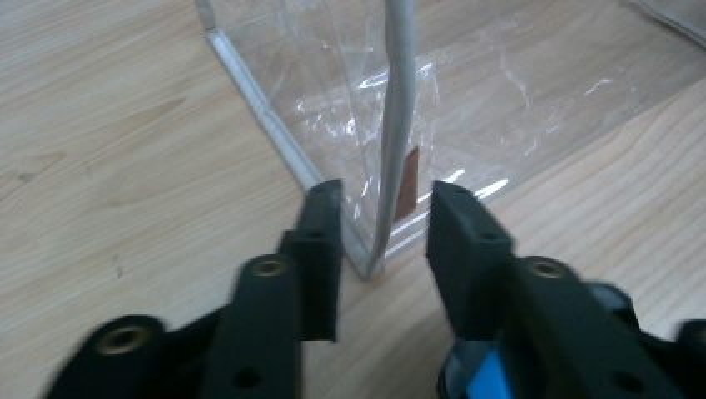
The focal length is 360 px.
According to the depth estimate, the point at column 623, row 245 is 16 centimetres from the camera.
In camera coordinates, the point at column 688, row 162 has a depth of 17 centimetres.
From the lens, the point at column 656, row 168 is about 17 centimetres away.
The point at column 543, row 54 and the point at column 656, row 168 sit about 9 centimetres from each other.
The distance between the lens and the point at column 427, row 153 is 19 centimetres.
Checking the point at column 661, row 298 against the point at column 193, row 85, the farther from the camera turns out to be the point at column 193, row 85.
